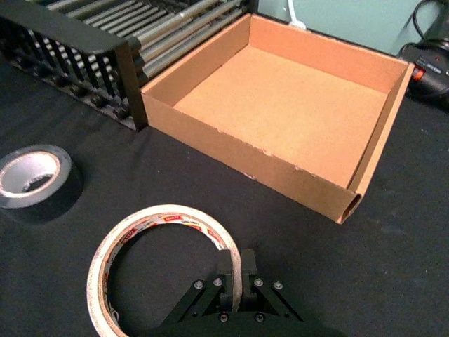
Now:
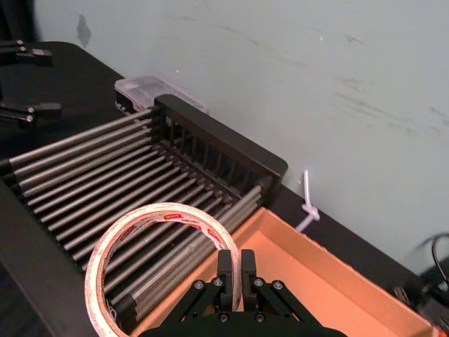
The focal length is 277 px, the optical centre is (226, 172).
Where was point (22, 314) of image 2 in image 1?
[58, 111]
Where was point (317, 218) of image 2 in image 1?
[304, 30]
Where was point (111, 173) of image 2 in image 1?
[104, 22]
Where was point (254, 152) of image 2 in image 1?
out of view
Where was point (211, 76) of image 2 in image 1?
out of view
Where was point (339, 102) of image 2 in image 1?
out of view
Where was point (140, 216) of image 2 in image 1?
moved
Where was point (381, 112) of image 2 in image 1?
out of view
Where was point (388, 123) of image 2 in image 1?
out of view
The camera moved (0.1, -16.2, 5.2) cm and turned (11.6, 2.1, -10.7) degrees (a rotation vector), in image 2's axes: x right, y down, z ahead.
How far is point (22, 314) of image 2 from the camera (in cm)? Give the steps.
Match in image 1: (58, 111)
Lens distortion: small
With the camera's turn undone = (58, 111) rotated by (-11.6, -2.1, 10.7) degrees = (59, 137)
Disparity in y = 137 - 314 = -177 px
Pixels from centre = 137 - 172 = -35 px
Depth = (focal length * move down - pixels from centre * move ahead) / disparity = (277 * (-16.2) - (-35) * 5.2) / (-177) = (-4487.4 - (-182)) / (-177) = -4305.4 / (-177) = 24.3 cm
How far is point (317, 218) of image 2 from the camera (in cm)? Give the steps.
Match in image 1: (304, 30)
Lens distortion: small
With the camera's turn undone = (304, 30) rotated by (-11.6, -2.1, 10.7) degrees = (306, 110)
Disparity in y = 110 - 218 = -108 px
Pixels from centre = 110 - 172 = -62 px
Depth = (focal length * move down - pixels from centre * move ahead) / disparity = (277 * (-16.2) - (-62) * 5.2) / (-108) = (-4487.4 - (-322.4)) / (-108) = -4165 / (-108) = 38.6 cm
